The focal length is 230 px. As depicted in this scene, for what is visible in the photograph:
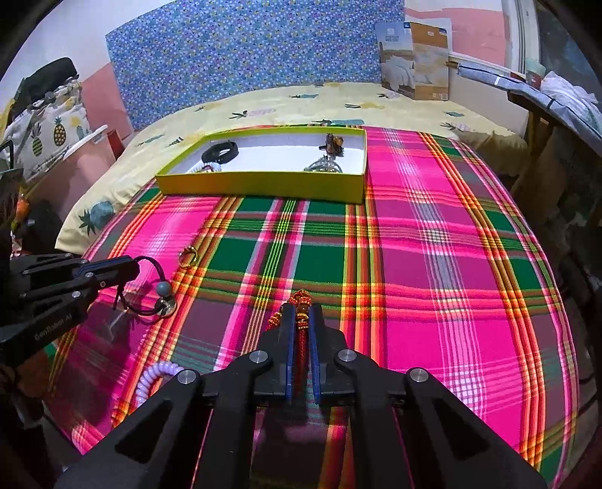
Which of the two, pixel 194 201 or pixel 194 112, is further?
pixel 194 112

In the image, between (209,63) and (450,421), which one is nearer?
(450,421)

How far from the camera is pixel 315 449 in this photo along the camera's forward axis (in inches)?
3.60

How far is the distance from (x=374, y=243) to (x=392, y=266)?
0.027 m

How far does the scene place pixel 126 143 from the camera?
107.9cm

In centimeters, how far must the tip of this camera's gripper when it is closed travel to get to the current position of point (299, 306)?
0.7

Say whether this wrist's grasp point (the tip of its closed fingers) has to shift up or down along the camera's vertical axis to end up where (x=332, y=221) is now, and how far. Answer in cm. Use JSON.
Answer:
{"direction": "up", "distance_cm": 6.5}

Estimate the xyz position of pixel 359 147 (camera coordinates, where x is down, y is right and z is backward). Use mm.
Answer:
(-160, 92, -320)

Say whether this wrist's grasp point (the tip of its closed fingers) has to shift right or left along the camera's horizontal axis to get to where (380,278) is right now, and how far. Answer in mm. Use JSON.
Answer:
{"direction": "right", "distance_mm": 60}

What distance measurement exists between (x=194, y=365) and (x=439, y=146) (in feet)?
1.490

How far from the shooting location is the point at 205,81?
1.047 metres

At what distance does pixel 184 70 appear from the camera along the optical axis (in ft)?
3.112

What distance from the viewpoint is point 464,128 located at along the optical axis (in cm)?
65.0

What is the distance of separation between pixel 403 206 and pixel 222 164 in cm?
26.5

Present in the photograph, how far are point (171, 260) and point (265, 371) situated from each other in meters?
0.174

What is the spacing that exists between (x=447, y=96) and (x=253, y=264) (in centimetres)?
163.0

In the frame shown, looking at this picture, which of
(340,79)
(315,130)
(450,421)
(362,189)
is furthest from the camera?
(340,79)

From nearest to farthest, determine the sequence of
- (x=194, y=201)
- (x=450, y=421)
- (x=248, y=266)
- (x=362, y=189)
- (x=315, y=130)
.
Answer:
1. (x=450, y=421)
2. (x=248, y=266)
3. (x=362, y=189)
4. (x=194, y=201)
5. (x=315, y=130)

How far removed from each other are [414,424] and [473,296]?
145 mm

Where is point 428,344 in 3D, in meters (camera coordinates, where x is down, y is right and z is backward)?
(0.061, 0.085, -0.126)

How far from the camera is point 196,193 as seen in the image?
0.275 meters

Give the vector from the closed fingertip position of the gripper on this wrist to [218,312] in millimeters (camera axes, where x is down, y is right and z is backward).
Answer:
(8, -61, -30)

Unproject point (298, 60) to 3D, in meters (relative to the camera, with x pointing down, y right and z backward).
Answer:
(-1.196, -0.006, -1.075)

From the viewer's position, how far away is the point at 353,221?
0.211 metres

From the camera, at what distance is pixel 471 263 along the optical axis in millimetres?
165

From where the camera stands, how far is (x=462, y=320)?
5.21 inches
